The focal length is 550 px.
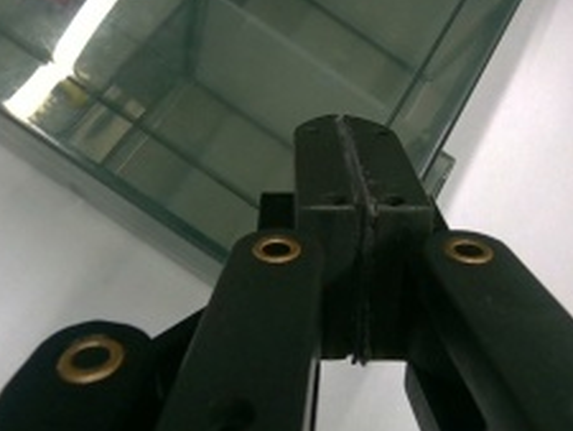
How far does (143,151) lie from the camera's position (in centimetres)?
15.2

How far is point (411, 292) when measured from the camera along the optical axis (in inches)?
3.34

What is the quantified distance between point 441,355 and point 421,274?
1.1 centimetres

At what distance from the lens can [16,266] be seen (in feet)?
0.452

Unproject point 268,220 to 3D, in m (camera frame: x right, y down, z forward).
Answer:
(-0.003, 0.001, 0.095)

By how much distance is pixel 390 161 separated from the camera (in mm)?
96

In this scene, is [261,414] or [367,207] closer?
[261,414]

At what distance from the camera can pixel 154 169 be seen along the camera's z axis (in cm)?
15.1

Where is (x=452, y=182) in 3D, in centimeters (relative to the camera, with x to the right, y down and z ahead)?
(5.2, -1.0, 17.2)

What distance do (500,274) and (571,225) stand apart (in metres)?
0.124

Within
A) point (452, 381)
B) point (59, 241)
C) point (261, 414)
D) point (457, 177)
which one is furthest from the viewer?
point (457, 177)

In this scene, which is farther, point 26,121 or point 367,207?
point 26,121

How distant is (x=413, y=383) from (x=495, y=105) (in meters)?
0.129

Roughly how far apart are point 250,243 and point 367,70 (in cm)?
11.3

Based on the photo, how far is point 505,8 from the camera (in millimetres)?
143

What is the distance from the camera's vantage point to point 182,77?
0.156 m

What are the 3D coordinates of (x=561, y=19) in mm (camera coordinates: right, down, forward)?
(106, -75, 206)

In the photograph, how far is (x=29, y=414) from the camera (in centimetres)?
5.5

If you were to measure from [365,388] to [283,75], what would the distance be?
0.276 ft

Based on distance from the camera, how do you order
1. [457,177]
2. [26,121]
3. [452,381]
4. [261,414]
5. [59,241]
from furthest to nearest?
[457,177], [59,241], [26,121], [452,381], [261,414]

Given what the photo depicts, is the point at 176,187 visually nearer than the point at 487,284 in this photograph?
No

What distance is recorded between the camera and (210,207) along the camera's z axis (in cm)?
15.2
